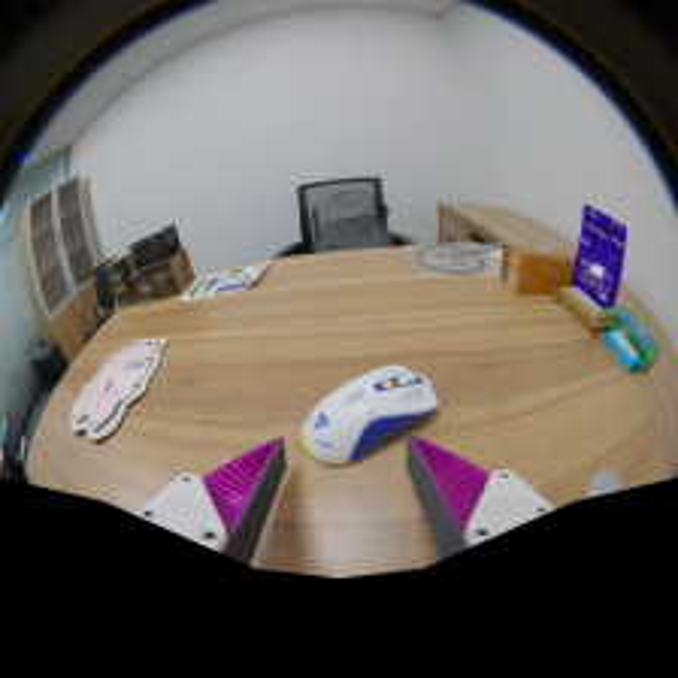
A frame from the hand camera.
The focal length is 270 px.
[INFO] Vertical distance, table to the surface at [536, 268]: 1.9 in
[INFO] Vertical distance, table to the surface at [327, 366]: 0.0 in
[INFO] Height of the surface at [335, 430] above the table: 1.0 in
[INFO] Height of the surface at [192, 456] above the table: 0.0 in
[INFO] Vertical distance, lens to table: 7.8 in
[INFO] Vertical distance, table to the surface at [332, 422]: 1.1 in
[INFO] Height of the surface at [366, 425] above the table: 1.0 in
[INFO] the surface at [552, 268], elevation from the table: 2.0 in
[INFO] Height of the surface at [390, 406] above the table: 1.2 in
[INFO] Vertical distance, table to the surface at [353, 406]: 1.3 in
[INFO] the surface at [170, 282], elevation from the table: 1.5 in
